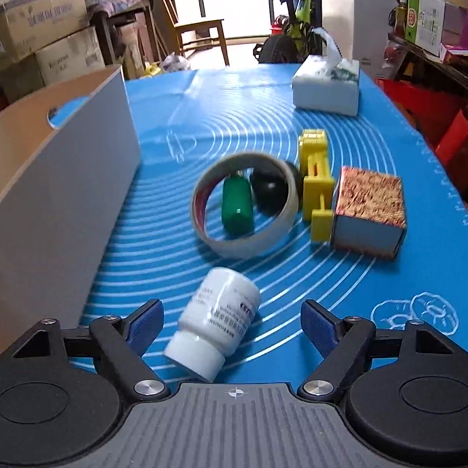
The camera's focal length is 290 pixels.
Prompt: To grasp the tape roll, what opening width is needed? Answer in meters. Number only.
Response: 0.079

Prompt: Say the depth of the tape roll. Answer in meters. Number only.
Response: 0.196

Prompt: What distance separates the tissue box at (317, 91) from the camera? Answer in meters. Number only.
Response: 0.329

